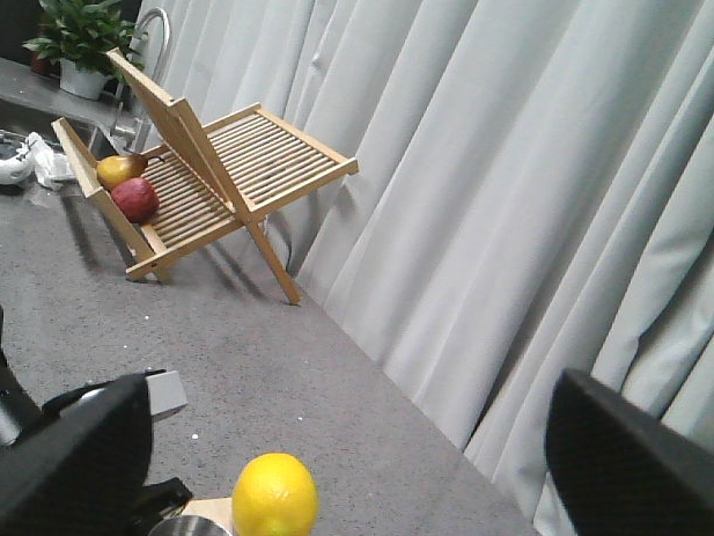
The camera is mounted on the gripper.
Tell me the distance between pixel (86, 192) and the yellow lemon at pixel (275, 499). The straight-line distance between pixel (86, 192) and the yellow lemon at pixel (275, 499) is 20.9 in.
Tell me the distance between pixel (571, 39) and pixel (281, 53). The straight-line distance between pixel (571, 39) and pixel (281, 53) is 27.3 in.
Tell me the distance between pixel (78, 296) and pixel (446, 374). The straight-line distance between pixel (78, 296) and pixel (446, 374) is 19.3 in.
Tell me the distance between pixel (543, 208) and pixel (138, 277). The straight-line distance between pixel (543, 208) and pixel (138, 277) is 22.4 in.
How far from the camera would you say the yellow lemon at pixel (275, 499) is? The yellow lemon at pixel (275, 499) appears at a camera distance of 16.3 in.
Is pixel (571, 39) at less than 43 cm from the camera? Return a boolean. false
